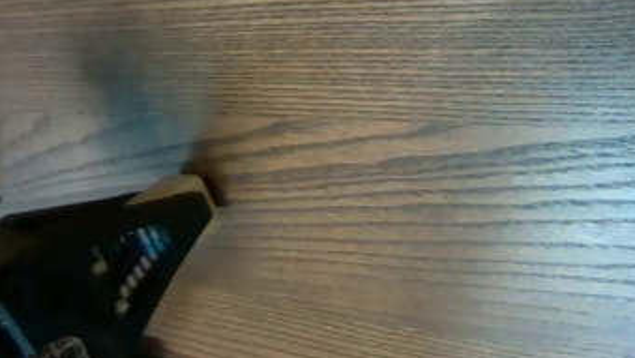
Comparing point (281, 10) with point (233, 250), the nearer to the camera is point (281, 10).
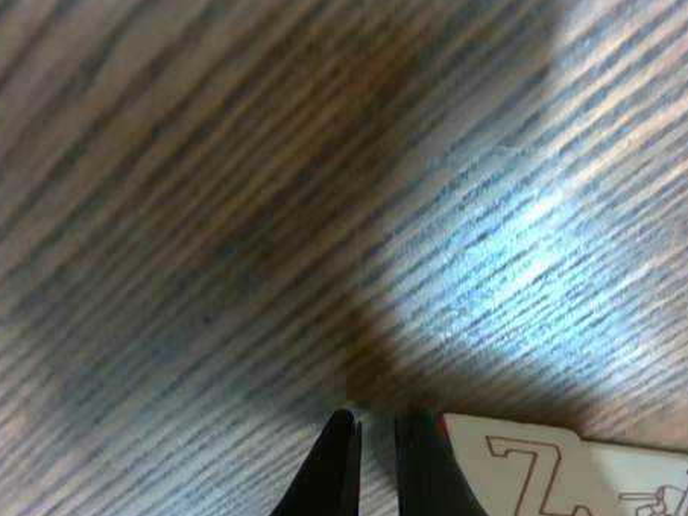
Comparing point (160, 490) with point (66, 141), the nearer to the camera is point (66, 141).
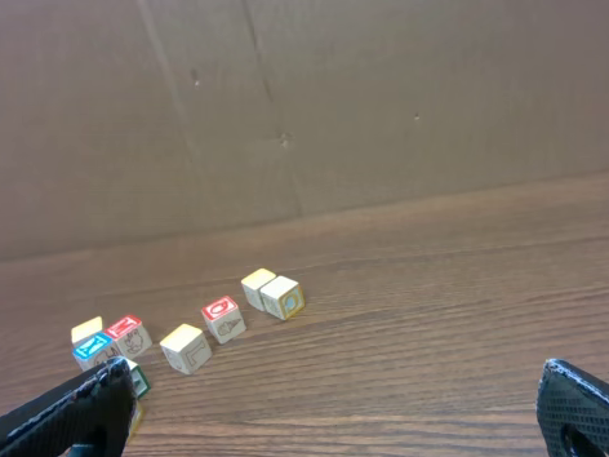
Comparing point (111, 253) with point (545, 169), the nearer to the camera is point (545, 169).
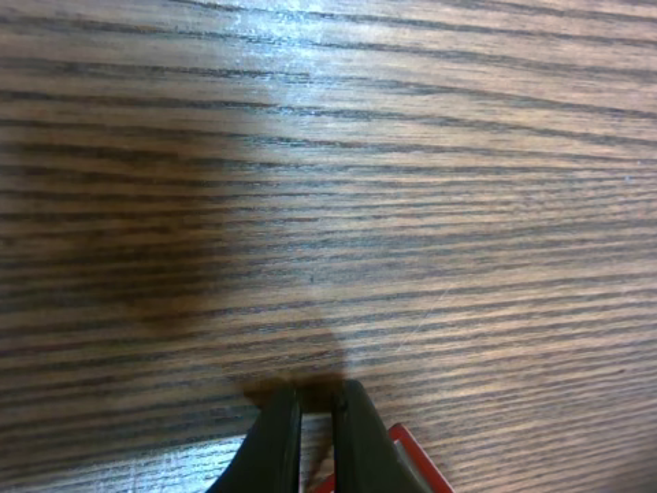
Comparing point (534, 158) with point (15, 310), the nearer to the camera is point (15, 310).
